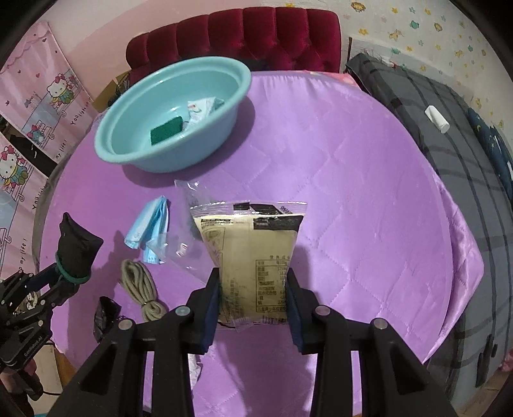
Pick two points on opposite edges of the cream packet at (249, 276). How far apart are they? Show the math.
Real span ≈ 7.7 cm
Edges: (248, 200), (250, 324)
Span in pixels = √((250 − 248)² + (324 − 200)²) = 124 px
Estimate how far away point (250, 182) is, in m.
0.26
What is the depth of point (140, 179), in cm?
29.1
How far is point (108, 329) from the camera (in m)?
0.20
